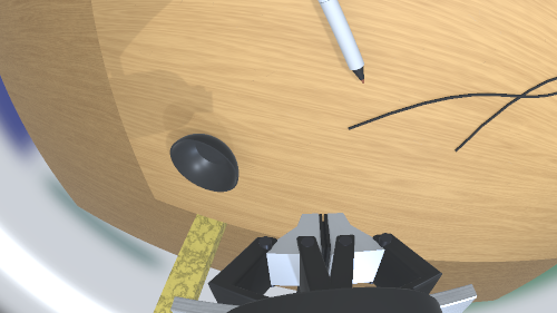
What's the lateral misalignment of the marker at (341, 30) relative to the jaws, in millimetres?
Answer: My estimate is 35 mm right.
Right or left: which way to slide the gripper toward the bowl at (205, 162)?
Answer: Pretty sure it's left.
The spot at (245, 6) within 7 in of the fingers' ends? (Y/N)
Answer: N
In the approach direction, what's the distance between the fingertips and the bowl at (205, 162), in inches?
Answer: Roughly 12.2 in.
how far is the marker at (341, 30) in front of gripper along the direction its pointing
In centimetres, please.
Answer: Approx. 20.2 cm.
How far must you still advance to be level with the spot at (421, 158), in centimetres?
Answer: The spot at (421, 158): 23.8 cm.
